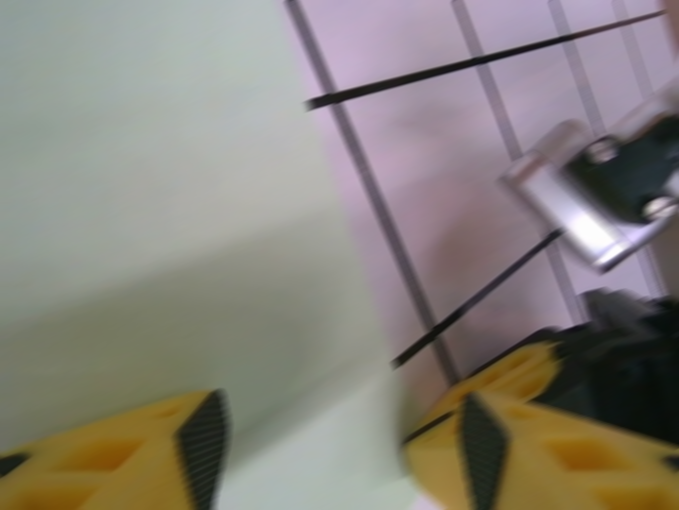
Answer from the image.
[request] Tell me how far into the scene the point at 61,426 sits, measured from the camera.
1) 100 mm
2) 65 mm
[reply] 1
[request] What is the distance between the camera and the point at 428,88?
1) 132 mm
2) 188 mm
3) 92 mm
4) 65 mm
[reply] 2
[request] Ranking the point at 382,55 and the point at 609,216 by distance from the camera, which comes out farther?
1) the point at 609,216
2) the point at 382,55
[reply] 2
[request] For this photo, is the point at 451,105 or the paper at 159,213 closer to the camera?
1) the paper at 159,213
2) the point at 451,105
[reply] 1
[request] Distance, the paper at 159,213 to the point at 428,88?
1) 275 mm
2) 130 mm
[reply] 2
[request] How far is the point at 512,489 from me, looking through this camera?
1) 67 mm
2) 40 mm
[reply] 1
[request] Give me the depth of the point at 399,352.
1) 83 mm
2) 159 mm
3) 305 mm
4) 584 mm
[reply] 2
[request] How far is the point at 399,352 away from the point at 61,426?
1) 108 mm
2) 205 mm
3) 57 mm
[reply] 1
